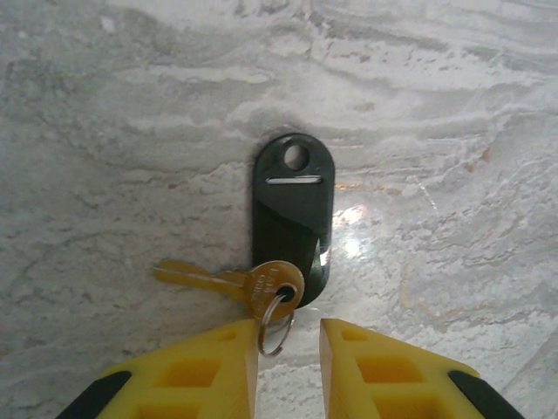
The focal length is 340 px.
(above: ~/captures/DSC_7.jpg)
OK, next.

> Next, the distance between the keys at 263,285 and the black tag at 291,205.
22 millimeters
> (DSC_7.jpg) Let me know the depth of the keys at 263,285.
90 millimeters
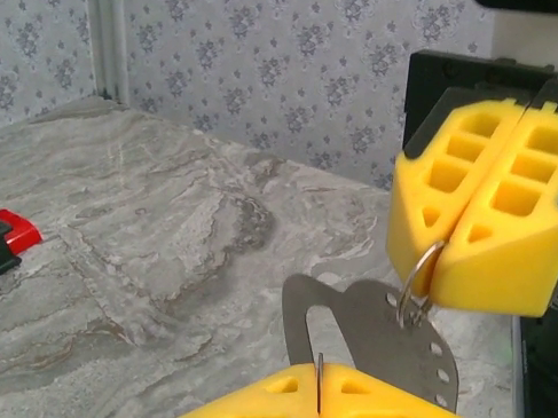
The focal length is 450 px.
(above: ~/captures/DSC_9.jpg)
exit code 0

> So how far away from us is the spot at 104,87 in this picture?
857 millimeters
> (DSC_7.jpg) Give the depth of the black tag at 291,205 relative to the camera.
90 millimeters
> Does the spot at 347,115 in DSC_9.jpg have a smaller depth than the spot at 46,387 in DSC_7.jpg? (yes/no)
No
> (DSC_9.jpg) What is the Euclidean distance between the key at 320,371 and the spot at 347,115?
669 millimeters
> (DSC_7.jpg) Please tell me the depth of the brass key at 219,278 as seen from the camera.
89 millimeters
